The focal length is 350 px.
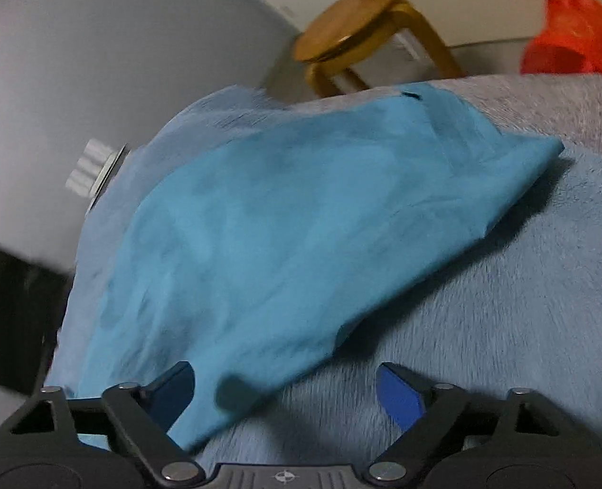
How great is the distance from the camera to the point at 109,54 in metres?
1.651

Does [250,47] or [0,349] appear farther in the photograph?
[250,47]

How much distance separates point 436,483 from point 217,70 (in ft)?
7.764

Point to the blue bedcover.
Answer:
(519, 323)

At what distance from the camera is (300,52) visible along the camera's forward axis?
958 mm

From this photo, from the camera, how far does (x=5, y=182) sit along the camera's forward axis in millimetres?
1418

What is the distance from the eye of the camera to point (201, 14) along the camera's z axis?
191.6 centimetres

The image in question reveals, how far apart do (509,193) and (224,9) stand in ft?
8.317

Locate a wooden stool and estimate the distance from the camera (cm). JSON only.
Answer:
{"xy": [357, 32], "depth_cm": 74.5}

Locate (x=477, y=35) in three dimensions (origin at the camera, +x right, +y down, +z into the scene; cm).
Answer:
(78.5, -94.7, 123.3)

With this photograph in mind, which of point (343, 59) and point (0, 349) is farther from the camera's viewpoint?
point (0, 349)

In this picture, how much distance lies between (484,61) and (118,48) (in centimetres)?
192.1

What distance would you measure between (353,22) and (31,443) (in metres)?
0.985

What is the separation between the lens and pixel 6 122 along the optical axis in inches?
53.90

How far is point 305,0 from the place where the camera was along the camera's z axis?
1.913 metres

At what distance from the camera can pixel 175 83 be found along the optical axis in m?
1.900

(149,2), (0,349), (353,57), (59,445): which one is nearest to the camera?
(59,445)

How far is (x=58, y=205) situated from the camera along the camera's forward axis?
1.615 meters

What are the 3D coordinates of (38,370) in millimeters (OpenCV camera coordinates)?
(-1458, 658, 1477)
